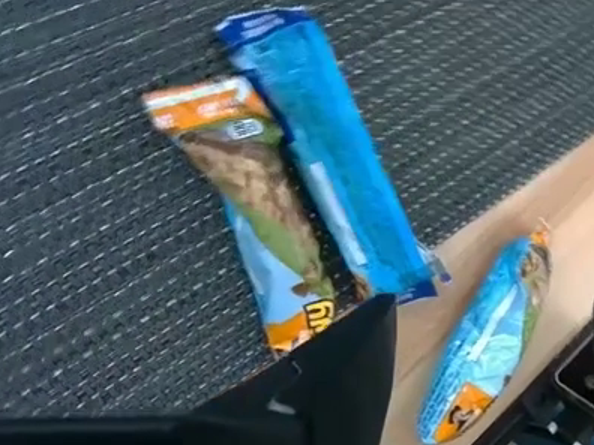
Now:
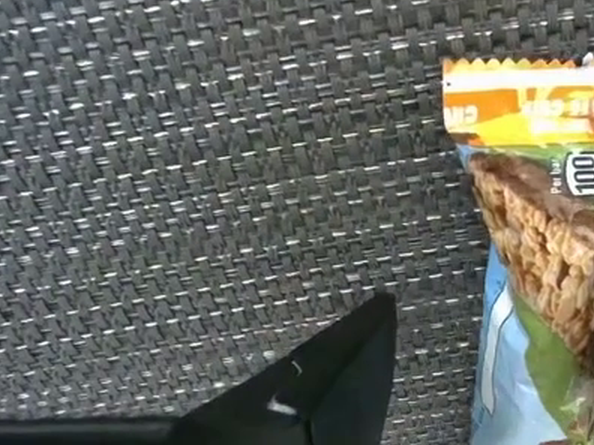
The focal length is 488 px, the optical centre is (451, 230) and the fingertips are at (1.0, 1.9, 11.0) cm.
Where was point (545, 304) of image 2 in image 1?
[246, 197]
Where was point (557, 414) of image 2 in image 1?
[289, 263]
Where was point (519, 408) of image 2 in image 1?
[267, 268]
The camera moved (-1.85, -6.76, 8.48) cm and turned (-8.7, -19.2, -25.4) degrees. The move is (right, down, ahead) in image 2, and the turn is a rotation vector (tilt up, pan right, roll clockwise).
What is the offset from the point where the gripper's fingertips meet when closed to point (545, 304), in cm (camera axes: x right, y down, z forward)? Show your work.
Match in image 1: (246, 197)
Lens distortion: small
With the camera's turn undone = (246, 197) rotated by (8.7, 19.2, 25.4) degrees = (460, 81)
Shift in y = 81 - 304 = -223 px
Pixels from centre = 81 - 230 = -149 px
Depth = (focal length · move down - pixels from centre · move ahead) / shift = (488 · (-6.76) - (-149) · 8.48) / (-223) = (-3298.88 - (-1263.52)) / (-223) = -2035.36 / (-223) = 9.1 cm
Right of the camera = (x - centre x) · depth / focal length = (545 - 451) · 9.1 / 488 = 1.8 cm
Down from the camera = (y - centre y) · depth / focal length = (304 - 230) · 9.1 / 488 = 1.4 cm
From the fingertips = (right, down, depth) - fingertips = (1.8, 1.4, 9.1) - (1.0, 1.9, 11.0) = (0.8, -0.5, -1.9) cm
Between the fingers? maybe
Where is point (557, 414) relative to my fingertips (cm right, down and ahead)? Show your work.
Match in image 1: (289, 263)
Lens distortion: small
With the camera's turn undone = (289, 263) rotated by (8.7, 19.2, 25.4) degrees = (470, 156)
Shift in y = 156 - 414 = -258 px
Pixels from centre = 156 - 230 = -74 px
Depth = (focal length · move down - pixels from centre · move ahead) / shift = (488 · (-6.76) - (-74) · 8.48) / (-258) = (-3298.88 - (-627.52)) / (-258) = -2671.36 / (-258) = 10.4 cm
Right of the camera = (x - centre x) · depth / focal length = (557 - 451) · 10.4 / 488 = 2.3 cm
Down from the camera = (y - centre y) · depth / focal length = (414 - 230) · 10.4 / 488 = 3.9 cm
From the fingertips = (right, down, depth) - fingertips = (2.3, 3.9, 10.4) - (1.0, 1.9, 11.0) = (1.3, 2.0, -0.6) cm
Between the fingers? maybe
